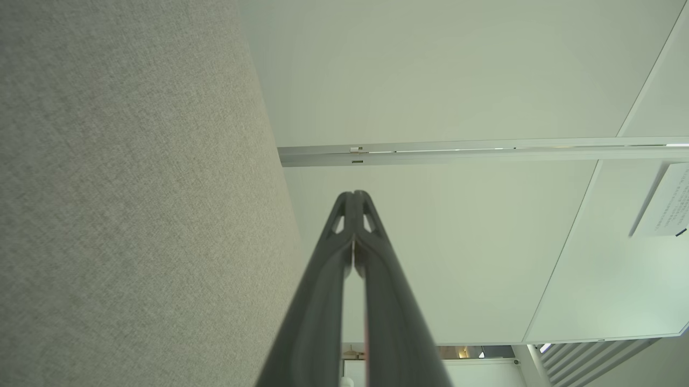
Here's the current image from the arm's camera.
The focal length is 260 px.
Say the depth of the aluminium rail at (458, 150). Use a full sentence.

The camera sees the aluminium rail at (458, 150) at a depth of 73.8 centimeters.

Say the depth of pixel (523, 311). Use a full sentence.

The camera sees pixel (523, 311) at a depth of 107.9 centimeters.

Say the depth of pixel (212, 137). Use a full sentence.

The camera sees pixel (212, 137) at a depth of 24.5 centimeters.

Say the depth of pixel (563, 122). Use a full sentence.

The camera sees pixel (563, 122) at a depth of 66.8 centimeters.

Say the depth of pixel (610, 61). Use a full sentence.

The camera sees pixel (610, 61) at a depth of 57.8 centimeters.

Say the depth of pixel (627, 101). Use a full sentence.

The camera sees pixel (627, 101) at a depth of 61.8 centimeters.

